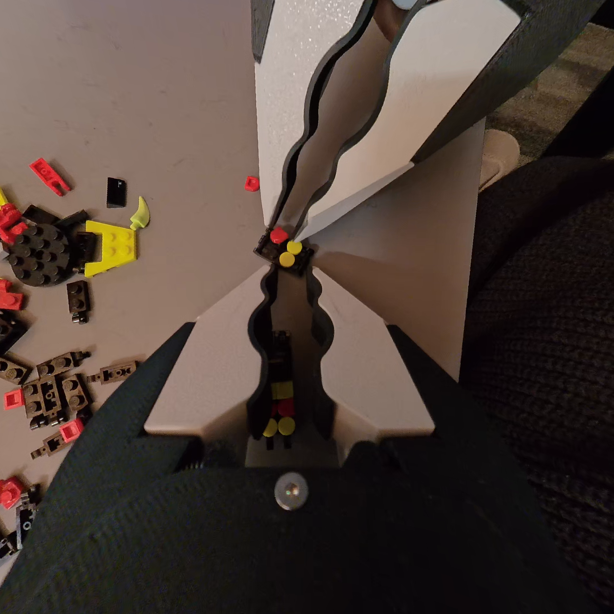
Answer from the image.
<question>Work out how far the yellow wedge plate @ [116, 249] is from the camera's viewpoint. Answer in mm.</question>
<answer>approximately 143 millimetres</answer>
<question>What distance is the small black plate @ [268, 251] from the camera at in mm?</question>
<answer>approximately 150 millimetres</answer>
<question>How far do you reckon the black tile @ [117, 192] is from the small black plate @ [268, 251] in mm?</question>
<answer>approximately 90 millimetres</answer>
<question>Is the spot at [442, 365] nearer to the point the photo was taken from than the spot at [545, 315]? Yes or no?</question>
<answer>no</answer>
